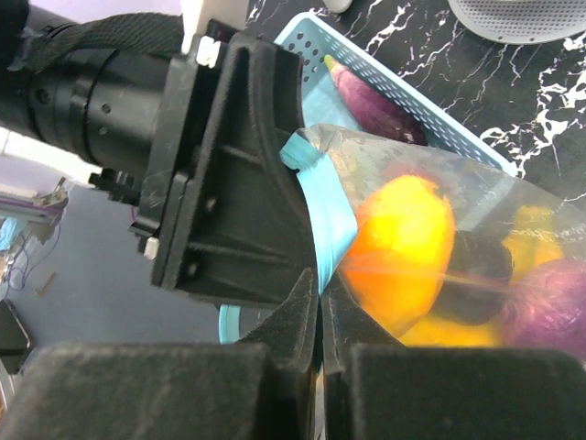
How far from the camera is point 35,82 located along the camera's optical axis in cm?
16.6

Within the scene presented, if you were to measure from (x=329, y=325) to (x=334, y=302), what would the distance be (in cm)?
1.6

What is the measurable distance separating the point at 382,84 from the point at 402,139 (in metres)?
0.06

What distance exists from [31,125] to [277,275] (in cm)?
12.2

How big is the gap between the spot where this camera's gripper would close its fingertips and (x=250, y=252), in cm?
3.1

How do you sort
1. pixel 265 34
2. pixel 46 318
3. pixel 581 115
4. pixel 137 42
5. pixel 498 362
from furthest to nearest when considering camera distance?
pixel 46 318
pixel 265 34
pixel 581 115
pixel 137 42
pixel 498 362

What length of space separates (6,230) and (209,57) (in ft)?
2.69

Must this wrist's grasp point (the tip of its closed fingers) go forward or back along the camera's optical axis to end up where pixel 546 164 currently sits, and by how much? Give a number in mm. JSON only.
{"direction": "forward", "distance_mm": 191}

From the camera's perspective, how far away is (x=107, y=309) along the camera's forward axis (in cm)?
64.4

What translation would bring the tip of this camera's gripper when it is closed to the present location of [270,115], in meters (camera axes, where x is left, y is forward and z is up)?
(0.018, -0.007, 0.057)

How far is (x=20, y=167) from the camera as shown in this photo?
2.380ft

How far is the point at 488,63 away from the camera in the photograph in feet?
1.27

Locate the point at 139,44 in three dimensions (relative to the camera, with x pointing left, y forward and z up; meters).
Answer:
(0.064, 0.172, 0.074)

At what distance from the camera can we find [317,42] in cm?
45.5

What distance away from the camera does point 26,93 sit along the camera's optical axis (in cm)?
16.8

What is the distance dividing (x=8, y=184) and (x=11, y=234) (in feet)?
0.36

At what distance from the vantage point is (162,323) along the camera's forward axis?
568 millimetres

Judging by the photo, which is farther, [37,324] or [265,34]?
[37,324]

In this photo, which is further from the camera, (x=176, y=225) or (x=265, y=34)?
(x=265, y=34)

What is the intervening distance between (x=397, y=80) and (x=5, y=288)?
2.827 feet

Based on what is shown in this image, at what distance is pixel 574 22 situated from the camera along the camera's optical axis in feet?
1.13

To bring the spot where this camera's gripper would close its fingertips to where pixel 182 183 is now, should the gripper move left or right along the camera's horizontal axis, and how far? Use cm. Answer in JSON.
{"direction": "left", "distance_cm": 5.1}

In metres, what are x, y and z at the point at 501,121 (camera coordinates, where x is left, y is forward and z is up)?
(-0.202, 0.369, 0.096)

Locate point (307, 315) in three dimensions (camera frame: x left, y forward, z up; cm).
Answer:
(-0.4, 9.7, -2.4)

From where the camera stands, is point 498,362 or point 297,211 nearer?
point 498,362

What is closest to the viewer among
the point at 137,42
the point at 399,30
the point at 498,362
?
the point at 498,362

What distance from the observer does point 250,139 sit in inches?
5.87
